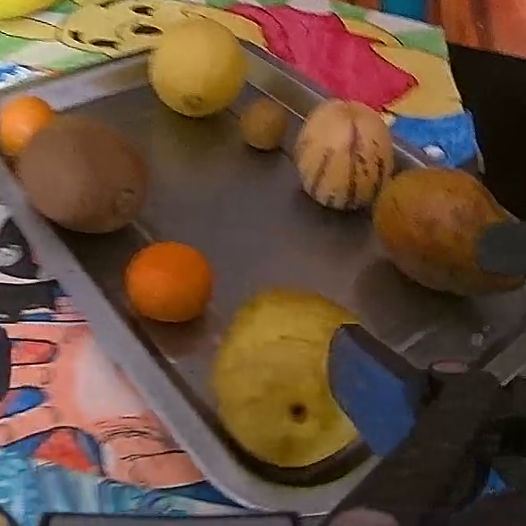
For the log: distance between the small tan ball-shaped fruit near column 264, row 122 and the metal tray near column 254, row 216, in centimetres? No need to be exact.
6 centimetres
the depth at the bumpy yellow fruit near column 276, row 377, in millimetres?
185 millimetres
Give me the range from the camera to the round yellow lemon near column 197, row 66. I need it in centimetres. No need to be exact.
37 centimetres
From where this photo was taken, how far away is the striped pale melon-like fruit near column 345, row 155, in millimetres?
303 millimetres
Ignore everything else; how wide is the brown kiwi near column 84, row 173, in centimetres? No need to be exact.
6 centimetres
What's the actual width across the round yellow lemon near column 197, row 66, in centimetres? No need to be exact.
6 centimetres
